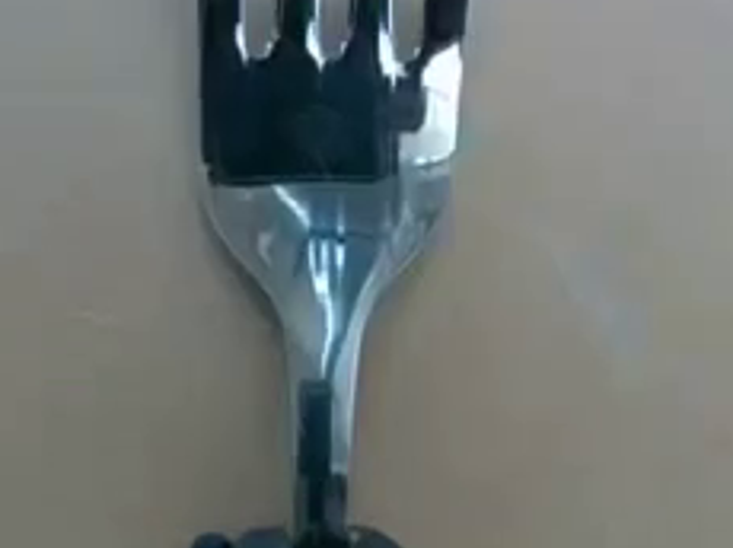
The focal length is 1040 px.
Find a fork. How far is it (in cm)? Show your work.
Location: (326, 119)
Edge pixels: (211, 221), (435, 221)
Span in pixels = 435 - 211 = 224 px
Actual span ≈ 2.4 cm
Depth = focal length × actual span / span in pixels = 1040 × 2.4 / 224 = 11.1 cm
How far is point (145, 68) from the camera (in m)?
0.116
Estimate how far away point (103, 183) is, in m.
0.118
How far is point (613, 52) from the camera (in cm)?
11.7
